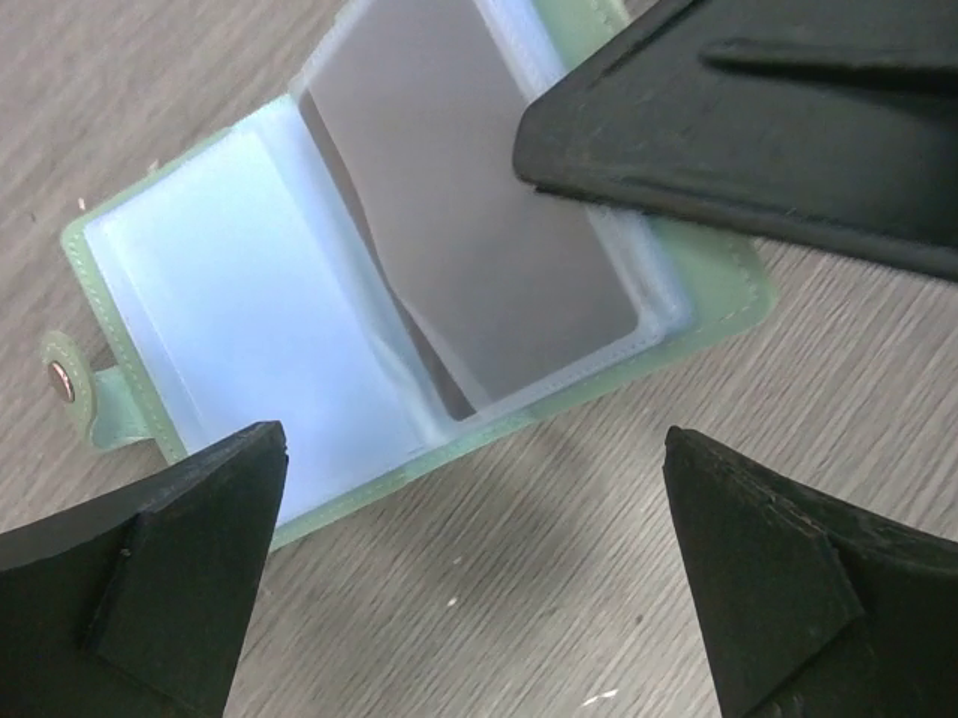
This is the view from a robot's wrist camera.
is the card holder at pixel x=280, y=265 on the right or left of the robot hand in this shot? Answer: Left
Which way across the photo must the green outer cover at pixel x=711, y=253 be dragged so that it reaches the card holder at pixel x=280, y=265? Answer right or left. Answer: Left
